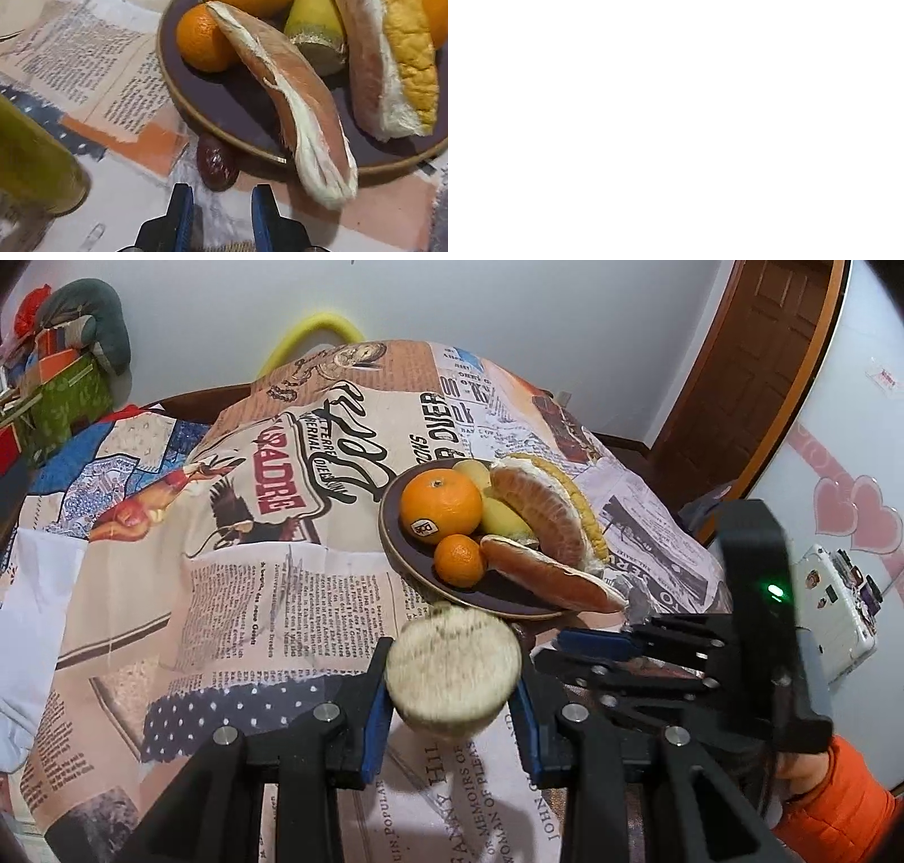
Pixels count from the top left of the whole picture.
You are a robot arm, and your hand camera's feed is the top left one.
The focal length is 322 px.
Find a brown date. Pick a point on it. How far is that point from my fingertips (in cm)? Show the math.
Where the fingertips would meet: pixel (221, 206), depth ≈ 12.9 cm
Brown date: pixel (217, 160), depth ≈ 13.6 cm
Forward = object depth − fingertip depth = 13.6 − 12.9 = 0.7 cm
Right of the fingertips ≈ -0.2 cm
Down from the fingertips ≈ -1.8 cm
Distance = √(forward² + right² + down²) = √(0.7² + (-0.2)² + (-1.8)²) = 1.9 cm
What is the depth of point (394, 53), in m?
0.103
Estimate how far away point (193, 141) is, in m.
0.158
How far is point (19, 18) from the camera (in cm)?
28.9
